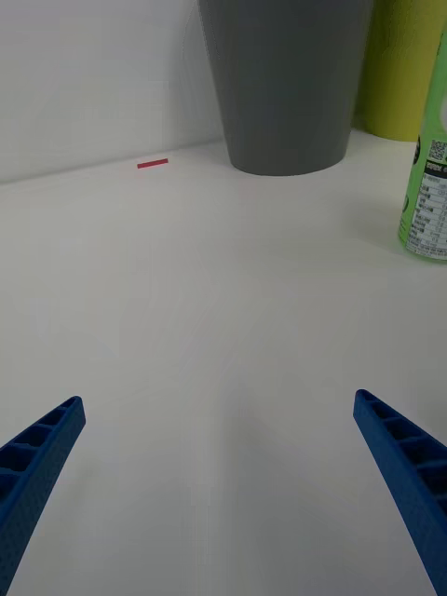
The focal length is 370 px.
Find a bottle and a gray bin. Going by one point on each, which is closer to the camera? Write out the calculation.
Bottle: at (424, 218), depth ~ 27.0 cm
Gray bin: at (283, 88), depth ~ 38.0 cm
Depths: 27.0 < 38.0
Answer: bottle
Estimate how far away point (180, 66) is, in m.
0.51
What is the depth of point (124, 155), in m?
0.57
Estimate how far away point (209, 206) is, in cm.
40.7
